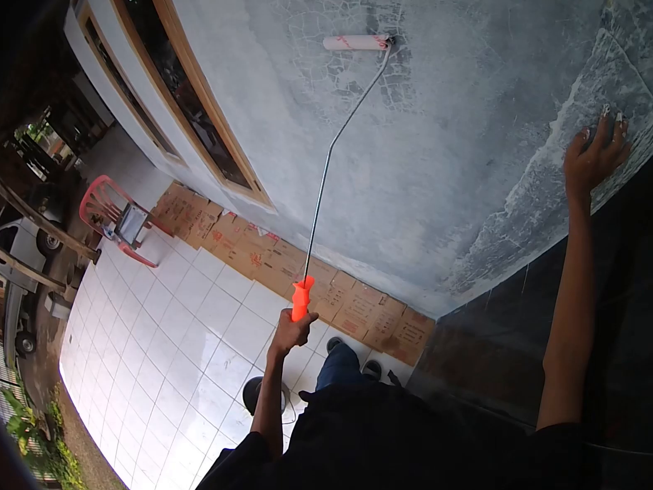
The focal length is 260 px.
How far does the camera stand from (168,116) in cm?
99.4

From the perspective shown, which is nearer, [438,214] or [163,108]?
[438,214]

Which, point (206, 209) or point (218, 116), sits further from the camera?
point (206, 209)

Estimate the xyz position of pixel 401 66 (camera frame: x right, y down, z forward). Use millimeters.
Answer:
(111, -291, 326)

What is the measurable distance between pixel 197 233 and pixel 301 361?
133.1cm

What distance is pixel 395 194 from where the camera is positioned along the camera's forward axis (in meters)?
0.658

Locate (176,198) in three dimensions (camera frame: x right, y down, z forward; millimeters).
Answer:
(-1477, -456, 2169)

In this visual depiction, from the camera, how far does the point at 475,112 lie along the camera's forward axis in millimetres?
321

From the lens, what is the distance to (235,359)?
155.4 cm

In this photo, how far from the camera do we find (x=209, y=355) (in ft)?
5.128

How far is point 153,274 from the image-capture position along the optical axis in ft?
6.159

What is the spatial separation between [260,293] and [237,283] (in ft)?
0.711

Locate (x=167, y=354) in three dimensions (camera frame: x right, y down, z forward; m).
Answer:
(-1.273, 0.830, 1.591)

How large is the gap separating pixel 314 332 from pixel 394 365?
527 mm

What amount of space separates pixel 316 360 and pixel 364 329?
0.346 meters

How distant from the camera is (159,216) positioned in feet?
6.978

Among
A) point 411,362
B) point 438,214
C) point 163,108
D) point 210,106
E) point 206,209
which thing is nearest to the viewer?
point 438,214

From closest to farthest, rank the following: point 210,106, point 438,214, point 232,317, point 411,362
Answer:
point 438,214 < point 210,106 < point 411,362 < point 232,317

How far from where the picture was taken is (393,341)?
144.2 centimetres

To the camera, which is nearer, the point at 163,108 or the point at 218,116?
the point at 218,116

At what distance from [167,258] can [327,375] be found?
185.3 centimetres

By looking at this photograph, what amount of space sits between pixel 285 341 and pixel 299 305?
0.078m

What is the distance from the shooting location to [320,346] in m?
1.492
